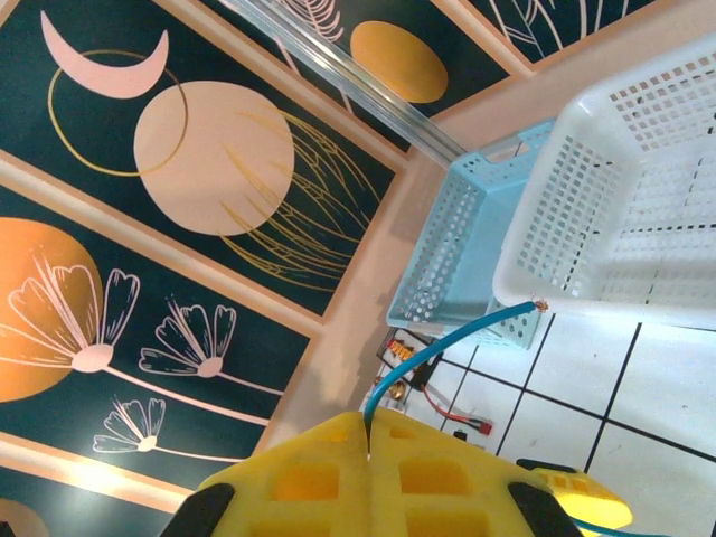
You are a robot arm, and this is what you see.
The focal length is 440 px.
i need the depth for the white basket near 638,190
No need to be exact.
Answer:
48 cm
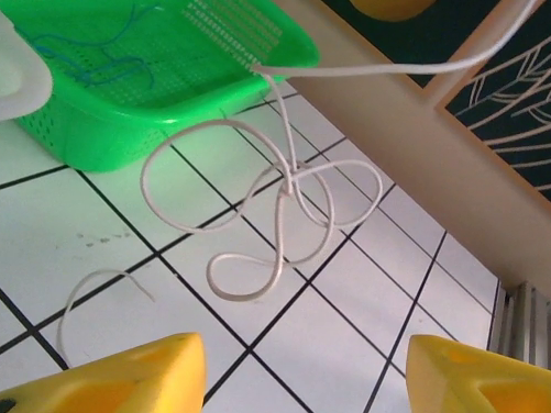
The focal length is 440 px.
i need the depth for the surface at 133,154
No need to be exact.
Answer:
35 cm
